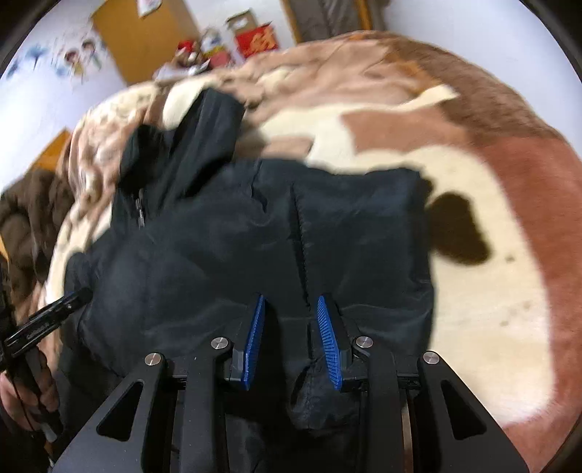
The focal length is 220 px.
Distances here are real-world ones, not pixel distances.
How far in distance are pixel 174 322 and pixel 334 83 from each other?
49.5 centimetres

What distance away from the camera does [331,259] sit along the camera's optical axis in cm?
13.8

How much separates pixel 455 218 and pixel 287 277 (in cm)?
15.6

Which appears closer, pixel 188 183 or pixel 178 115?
pixel 188 183

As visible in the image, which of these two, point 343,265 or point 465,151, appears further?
point 465,151

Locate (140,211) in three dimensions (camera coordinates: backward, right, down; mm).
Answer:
(-239, -191, -43)

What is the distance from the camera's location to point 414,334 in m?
0.103

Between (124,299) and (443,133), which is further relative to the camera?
(443,133)

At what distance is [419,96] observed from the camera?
0.254 meters

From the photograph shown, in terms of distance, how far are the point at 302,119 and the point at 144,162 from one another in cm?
24.6

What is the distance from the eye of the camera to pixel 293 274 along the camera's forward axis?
0.140 metres

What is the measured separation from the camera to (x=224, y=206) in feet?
0.576

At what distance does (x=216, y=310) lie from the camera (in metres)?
0.135

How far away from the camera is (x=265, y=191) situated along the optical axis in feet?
0.606

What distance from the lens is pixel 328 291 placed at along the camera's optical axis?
13.0 cm

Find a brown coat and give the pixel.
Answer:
(25, 218)

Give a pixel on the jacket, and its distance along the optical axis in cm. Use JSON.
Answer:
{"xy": [255, 247], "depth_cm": 15.0}

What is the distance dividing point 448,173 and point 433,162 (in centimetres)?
2.2

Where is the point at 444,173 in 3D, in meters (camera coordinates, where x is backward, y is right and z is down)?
(-0.181, 0.158, -0.073)
